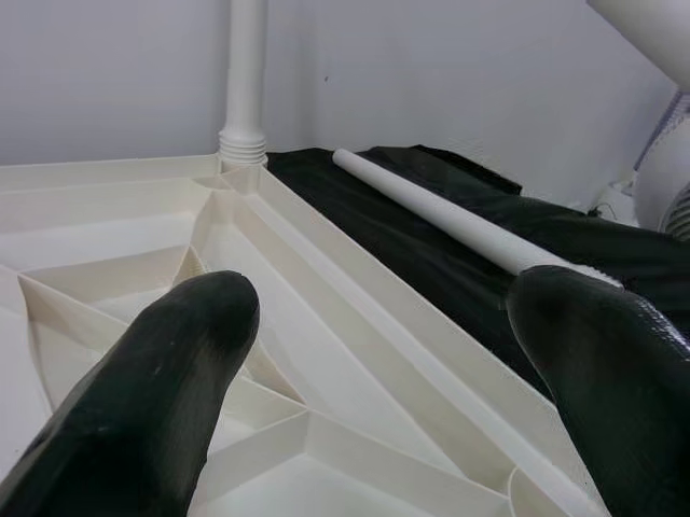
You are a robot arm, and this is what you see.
> what is distance of pixel column 618, row 353 to the camera
a: 7.2 centimetres b: 10.9 centimetres
a
> Based on this photo, what's the distance between pixel column 618, row 353 and pixel column 439, row 332?
a: 20.6 centimetres b: 29.1 centimetres
a
> Estimate how far from the lens pixel column 150, row 263 is.
a: 32.6 centimetres b: 6.9 centimetres c: 15.0 centimetres
a
> Can you tell if pixel column 439, row 135 is more than 60 centimetres away from the camera?
a: No b: Yes
b
> farther from camera: pixel column 571, row 374 than pixel column 73, row 287?
a: No b: Yes
a
> How far away from the viewer does pixel column 439, row 332 sit?
a: 56.1 centimetres b: 114.2 centimetres c: 27.5 centimetres
c
